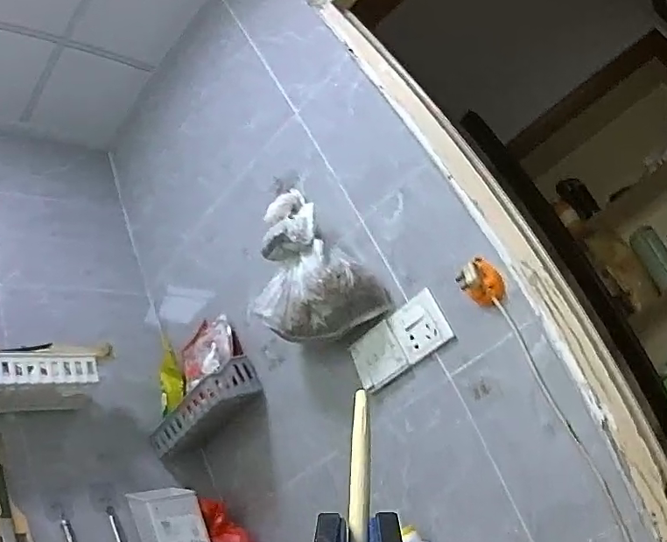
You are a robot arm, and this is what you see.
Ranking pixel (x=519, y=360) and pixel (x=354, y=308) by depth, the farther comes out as pixel (x=354, y=308).
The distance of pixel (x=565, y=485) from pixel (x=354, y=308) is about 0.40 m.
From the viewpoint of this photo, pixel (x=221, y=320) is 1.07 m away.
